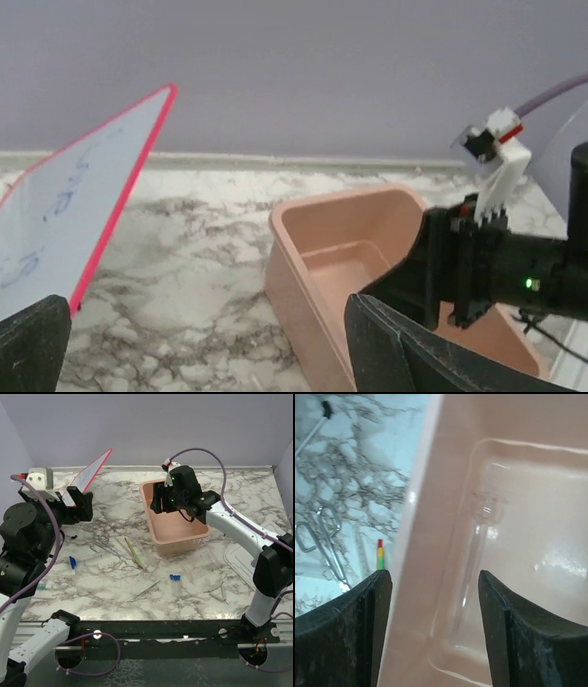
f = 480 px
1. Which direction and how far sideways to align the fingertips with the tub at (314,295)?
9.1 centimeters to the right.
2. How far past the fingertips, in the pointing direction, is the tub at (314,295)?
19.6 centimeters.
